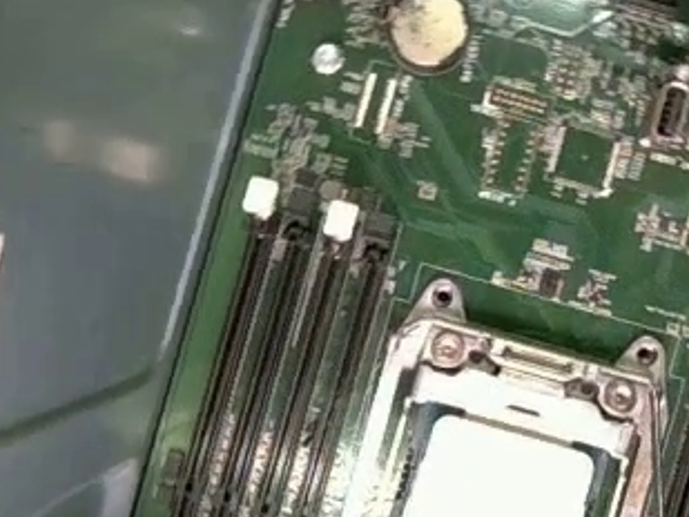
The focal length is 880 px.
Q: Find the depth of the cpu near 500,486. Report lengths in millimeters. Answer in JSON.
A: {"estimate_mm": 222}
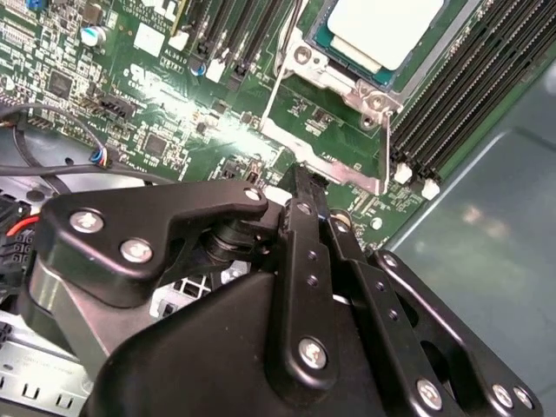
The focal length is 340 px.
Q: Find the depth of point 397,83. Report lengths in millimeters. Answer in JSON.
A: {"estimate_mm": 181}
